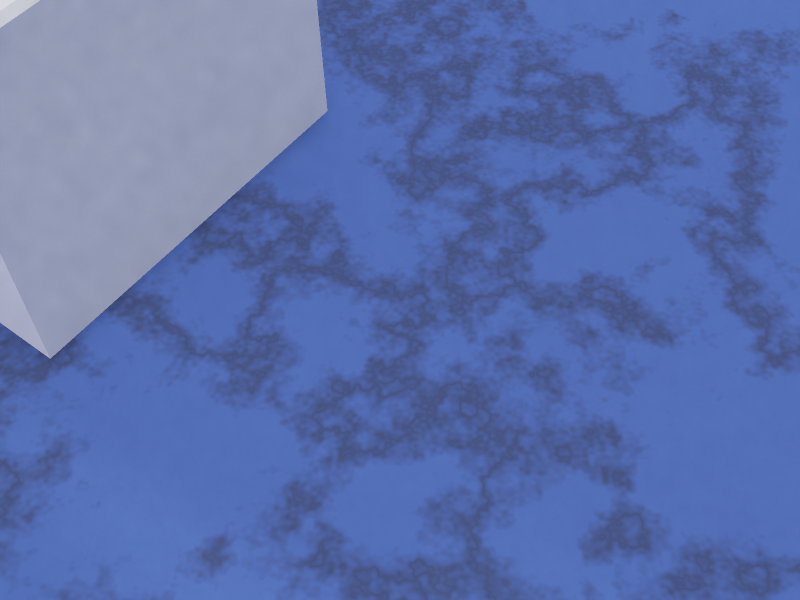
From the viewpoint of this photo, point x=185, y=7 is 11.4 in away.
Checking point x=330, y=2 against point x=382, y=454, the one with less depth is point x=382, y=454.
Of point x=112, y=75 and point x=183, y=192, the more distant from the viewpoint is point x=183, y=192.
Judging by eye, point x=280, y=341 is 12.5 in from the camera.
The distance between the lens and point x=83, y=278 is 12.2 in.
